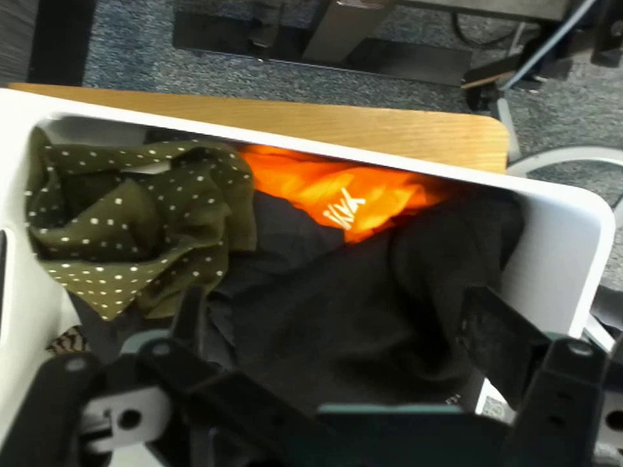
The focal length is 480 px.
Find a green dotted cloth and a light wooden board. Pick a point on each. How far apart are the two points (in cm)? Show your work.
Green dotted cloth: pixel (137, 227), depth: about 35.3 cm
Light wooden board: pixel (460, 140), depth: about 40.8 cm
Offset in the image plane: about 27.5 cm
Depth offset = 40.8 - 35.3 = 5.5 cm
Straight-line distance = sqrt(offset in the image plane^2 + depth offset^2) = sqrt(27.5^2 + 5.5^2) = 28.0 cm
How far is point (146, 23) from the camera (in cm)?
108.1
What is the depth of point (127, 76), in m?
1.108
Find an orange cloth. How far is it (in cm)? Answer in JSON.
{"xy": [354, 195], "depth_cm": 36.5}
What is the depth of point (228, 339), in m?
0.369
